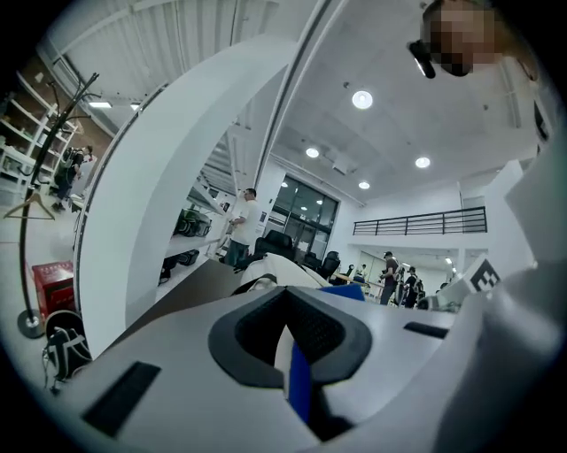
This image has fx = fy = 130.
Determine whether the point at column 276, row 198 or the point at column 364, row 115 is closer to the camera. the point at column 364, row 115
Estimate the camera's range to the point at column 168, row 266. I need it in feet. 3.3 feet
Is the point at column 188, row 241 nearer to the point the photo was taken from than the point at column 376, row 245? Write 1 for yes and 0 for no. 1
